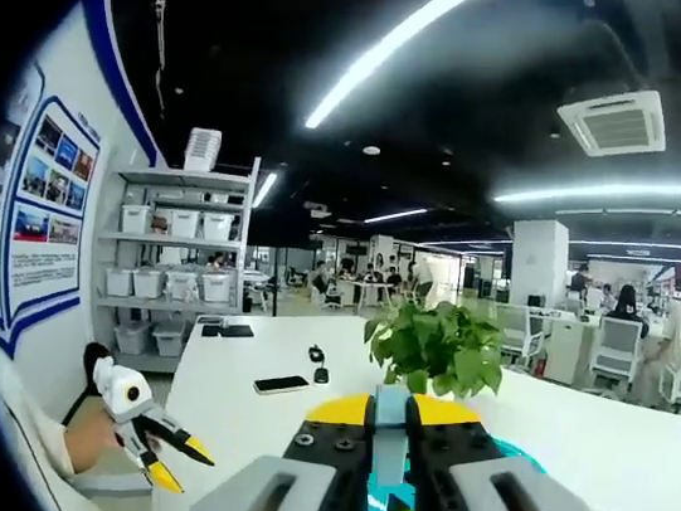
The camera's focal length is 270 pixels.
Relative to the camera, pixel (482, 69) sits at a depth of 1.5 m.
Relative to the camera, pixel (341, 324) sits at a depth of 1.7 m.
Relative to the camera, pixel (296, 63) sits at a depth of 1.9 m.
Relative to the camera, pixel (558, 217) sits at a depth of 4.0 m.
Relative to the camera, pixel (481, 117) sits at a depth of 2.1 m.
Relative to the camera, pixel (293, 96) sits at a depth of 2.4 m.
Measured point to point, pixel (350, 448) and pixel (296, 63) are 2.6 m apart.
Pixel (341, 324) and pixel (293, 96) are 2.3 m apart.
